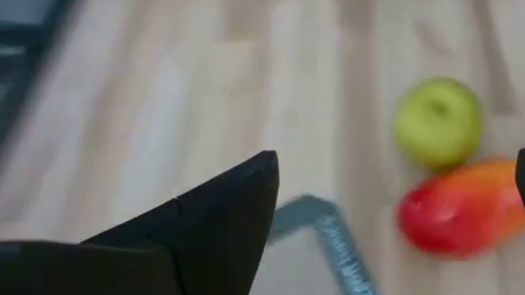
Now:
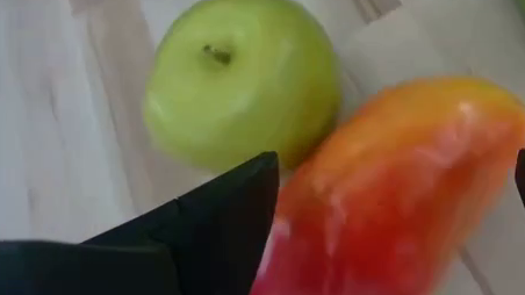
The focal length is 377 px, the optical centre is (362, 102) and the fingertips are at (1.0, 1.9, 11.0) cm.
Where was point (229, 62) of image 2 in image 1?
[444, 114]
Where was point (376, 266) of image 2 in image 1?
[471, 231]
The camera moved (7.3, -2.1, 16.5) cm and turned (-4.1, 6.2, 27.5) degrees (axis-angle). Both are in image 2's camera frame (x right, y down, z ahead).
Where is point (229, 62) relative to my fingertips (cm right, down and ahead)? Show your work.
In image 1: (444, 114)
Lens distortion: small
Corrected for the turn = (444, 114) rotated by (4.1, -6.2, -27.5) degrees = (394, 59)
Disparity in x = 394 - 229 = 165 px
Pixels from centre = 394 - 362 = 32 px
Depth = (focal length * move right - pixels from centre * move ahead) / disparity = (377 * 7.3 - 32 * 16.5) / 165 = (2752.1 - 528) / 165 = 2224.1 / 165 = 13.5 cm
Right of the camera = (x - centre x) * depth / focal length = (229 - 362) * 13.5 / 377 = -4.8 cm
Down from the camera = (y - centre y) * depth / focal length = (62 - 102) * 13.5 / 377 = -1.4 cm
From the fingertips = (right, down, depth) - fingertips = (-4.8, -1.4, 13.5) - (1.0, 1.9, 11.0) = (-5.8, -3.3, 2.5) cm
Would the fingertips close on that exact spot? no
